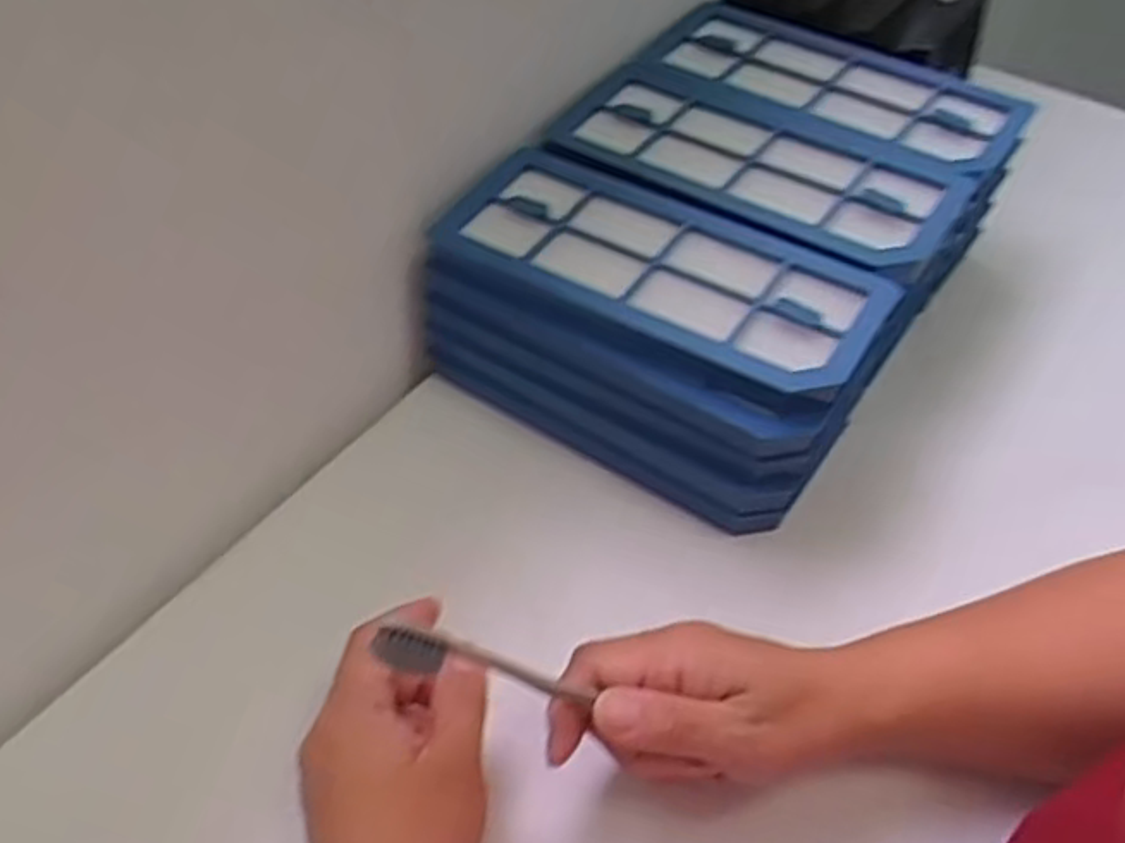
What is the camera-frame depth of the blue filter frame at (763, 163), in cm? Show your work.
Edge pixels: (580, 98), (967, 242)
True span across the line of sight ≈ 21.2 cm
Span in the image = √((967 − 580)² + (242 − 98)²) = 413 px
Focal length ≈ 980 px
Depth = focal length × true span ÷ span in the image = 980 × 21.2 ÷ 413 = 50.3 cm
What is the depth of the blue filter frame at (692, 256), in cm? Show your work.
Edge pixels: (456, 202), (865, 354)
True span across the line of sight ≈ 20.5 cm
Span in the image = √((865 − 456)² + (354 − 202)²) = 436 px
Depth = focal length × true span ÷ span in the image = 980 × 20.5 ÷ 436 = 46.1 cm
